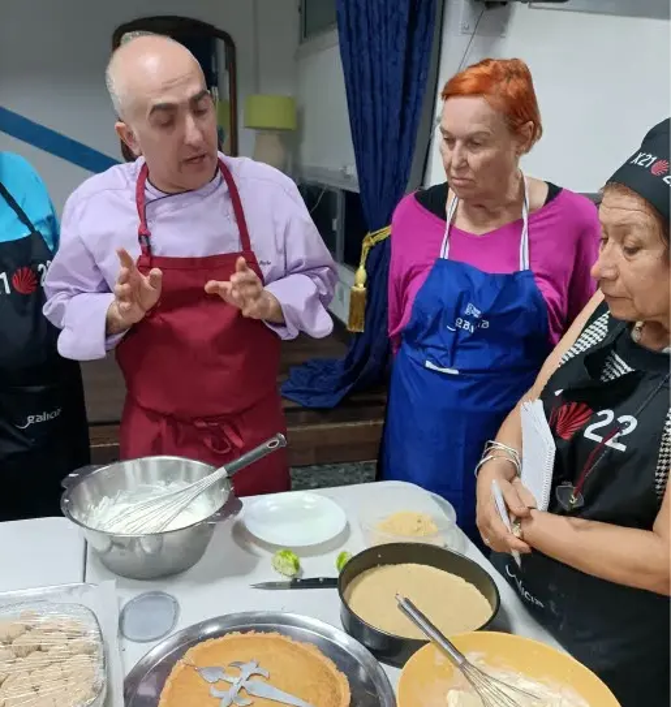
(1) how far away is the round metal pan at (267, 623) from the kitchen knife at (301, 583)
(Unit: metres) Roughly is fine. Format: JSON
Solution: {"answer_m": 0.1}
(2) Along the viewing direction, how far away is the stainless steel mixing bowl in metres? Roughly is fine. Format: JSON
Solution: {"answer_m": 1.6}
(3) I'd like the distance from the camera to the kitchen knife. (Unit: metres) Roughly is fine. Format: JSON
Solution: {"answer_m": 1.6}
